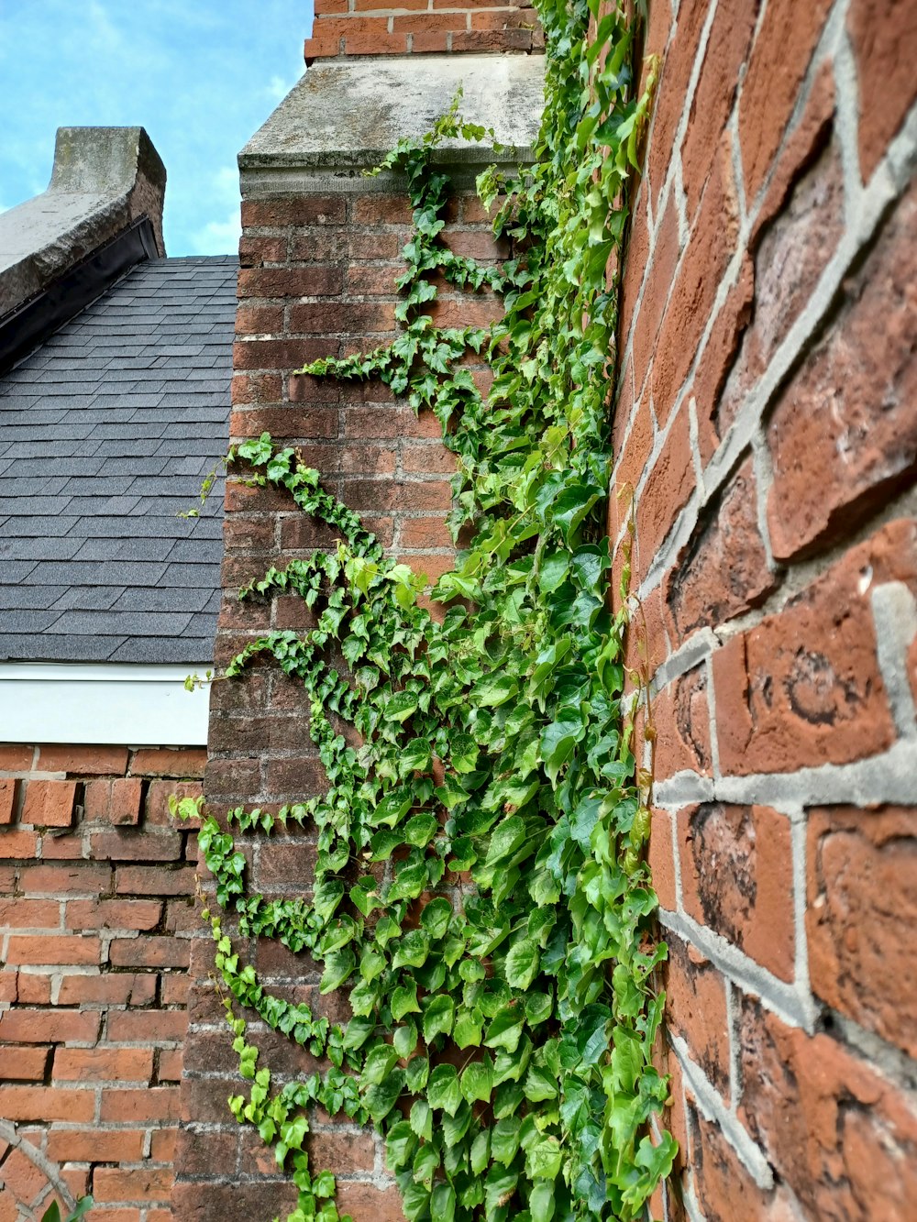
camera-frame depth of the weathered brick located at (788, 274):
425mm
